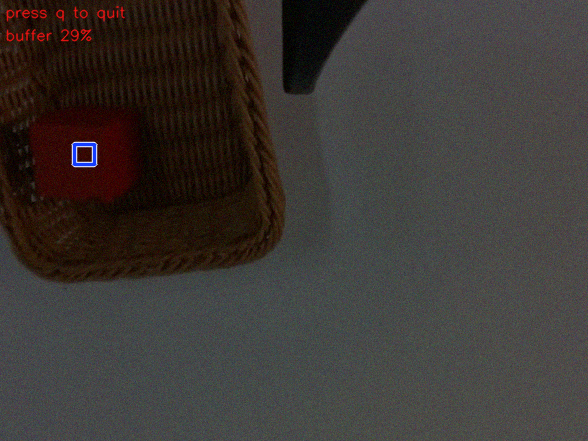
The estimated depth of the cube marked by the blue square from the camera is 0.351 metres.
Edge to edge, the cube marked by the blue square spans 0.068 metres.
